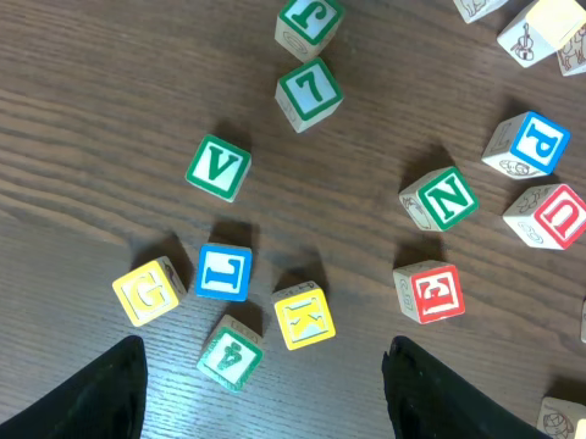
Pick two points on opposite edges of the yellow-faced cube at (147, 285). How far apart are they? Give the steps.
True size ≈ 3.0 cm
Endpoints: (138, 269), (162, 313)
Apparent size = √((162 - 138)² + (313 - 269)²) = 50 px
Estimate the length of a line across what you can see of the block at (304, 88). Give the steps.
True size ≈ 3.2 cm
Endpoints: (294, 71), (323, 118)
Apparent size = √((323 - 294)² + (118 - 71)²) = 55 px
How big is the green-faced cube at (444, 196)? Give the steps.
True size ≈ 3.8 cm
Endpoints: (412, 218), (466, 182)
Apparent size = √((466 - 412)² + (218 - 182)²) = 65 px
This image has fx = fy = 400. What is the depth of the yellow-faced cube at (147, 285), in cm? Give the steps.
Depth = focal length · true size / apparent size = 400 · 3.0 / 50 = 24.0 cm
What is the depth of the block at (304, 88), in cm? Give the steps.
Depth = focal length · true size / apparent size = 400 · 3.2 / 55 = 23.3 cm
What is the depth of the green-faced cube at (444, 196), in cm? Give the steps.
Depth = focal length · true size / apparent size = 400 · 3.8 / 65 = 23.4 cm
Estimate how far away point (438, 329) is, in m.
0.27
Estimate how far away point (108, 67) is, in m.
0.26
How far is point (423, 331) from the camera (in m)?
0.27
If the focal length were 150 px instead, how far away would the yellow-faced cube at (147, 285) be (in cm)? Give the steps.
Depth = focal length · true size / apparent size = 150 · 3.0 / 50 = 9.0 cm
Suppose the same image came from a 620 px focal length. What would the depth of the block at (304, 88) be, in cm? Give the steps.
Depth = focal length · true size / apparent size = 620 · 3.2 / 55 = 36.1 cm
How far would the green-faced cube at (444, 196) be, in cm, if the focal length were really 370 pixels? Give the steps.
Depth = focal length · true size / apparent size = 370 · 3.8 / 65 = 21.6 cm
